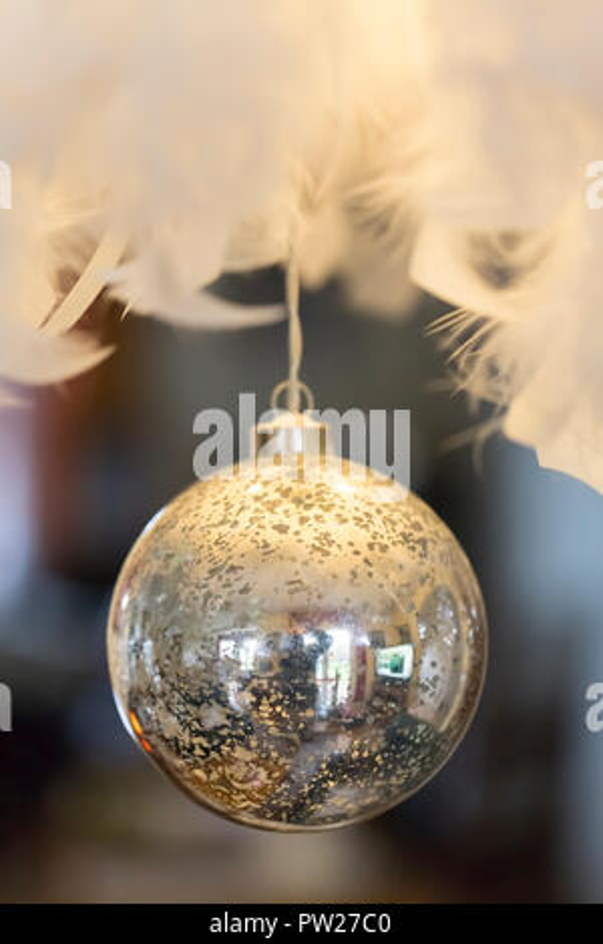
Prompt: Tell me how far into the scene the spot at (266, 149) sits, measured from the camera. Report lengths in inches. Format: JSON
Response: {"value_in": 14.9}

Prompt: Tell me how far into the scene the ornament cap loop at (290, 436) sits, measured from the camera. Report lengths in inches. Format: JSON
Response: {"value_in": 13.1}

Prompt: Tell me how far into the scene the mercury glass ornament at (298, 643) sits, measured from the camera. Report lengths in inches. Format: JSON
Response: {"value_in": 12.0}

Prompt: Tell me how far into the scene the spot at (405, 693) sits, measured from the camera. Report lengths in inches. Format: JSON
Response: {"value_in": 12.3}

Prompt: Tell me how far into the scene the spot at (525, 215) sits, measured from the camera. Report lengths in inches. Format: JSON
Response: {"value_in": 15.0}

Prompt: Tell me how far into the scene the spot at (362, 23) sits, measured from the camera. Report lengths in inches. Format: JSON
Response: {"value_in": 14.6}

